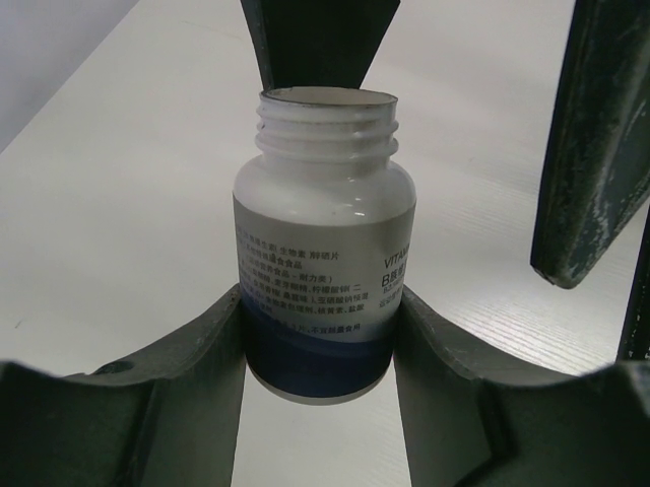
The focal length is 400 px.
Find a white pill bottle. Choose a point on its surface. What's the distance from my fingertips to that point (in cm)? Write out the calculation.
Where the fingertips would meet: at (323, 293), depth ≈ 14.9 cm
White pill bottle: at (326, 203), depth ≈ 9.6 cm
Forward = object depth − fingertip depth = 9.6 − 14.9 = -5.3 cm
Right of the fingertips ≈ 0.1 cm
Down from the fingertips ≈ -2.8 cm
Straight-line distance = √(forward² + right² + down²) = √((-5.3)² + 0.1² + (-2.8)²) = 6.0 cm
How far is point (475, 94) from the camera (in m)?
0.462
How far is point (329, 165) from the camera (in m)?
0.096
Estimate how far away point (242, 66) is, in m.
0.507
